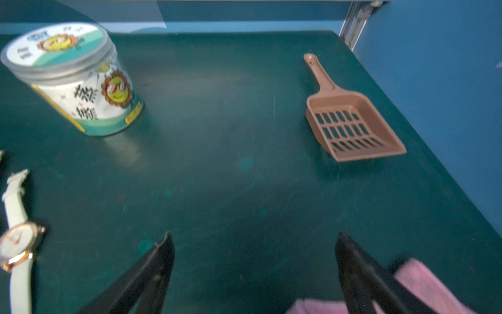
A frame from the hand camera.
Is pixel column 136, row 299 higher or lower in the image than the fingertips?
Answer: lower
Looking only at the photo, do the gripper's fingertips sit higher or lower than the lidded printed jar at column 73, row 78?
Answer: lower
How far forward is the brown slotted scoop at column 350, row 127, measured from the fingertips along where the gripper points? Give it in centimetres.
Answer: approximately 16.0 centimetres
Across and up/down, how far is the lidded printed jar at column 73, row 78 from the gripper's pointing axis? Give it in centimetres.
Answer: left 17.4 centimetres / up 6.7 centimetres
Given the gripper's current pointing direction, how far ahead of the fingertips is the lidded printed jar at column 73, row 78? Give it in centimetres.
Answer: approximately 11.6 centimetres
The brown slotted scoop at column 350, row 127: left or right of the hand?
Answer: right
